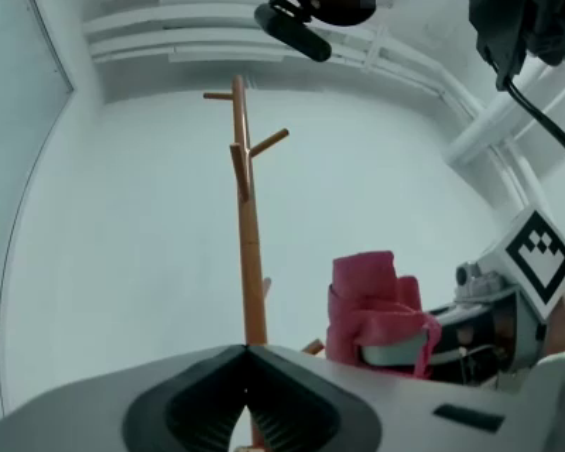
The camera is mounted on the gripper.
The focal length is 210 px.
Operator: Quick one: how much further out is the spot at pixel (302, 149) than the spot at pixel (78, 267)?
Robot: roughly 50.4 centimetres
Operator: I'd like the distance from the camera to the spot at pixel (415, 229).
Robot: roughly 109.5 centimetres
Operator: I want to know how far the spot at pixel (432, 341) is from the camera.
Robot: roughly 13.3 centimetres
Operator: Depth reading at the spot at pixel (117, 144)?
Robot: roughly 93.1 centimetres
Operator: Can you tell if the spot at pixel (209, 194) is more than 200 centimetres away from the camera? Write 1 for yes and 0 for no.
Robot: 0
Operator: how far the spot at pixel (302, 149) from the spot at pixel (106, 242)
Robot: roughly 107.2 centimetres
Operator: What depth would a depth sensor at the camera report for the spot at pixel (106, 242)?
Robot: roughly 72.1 centimetres
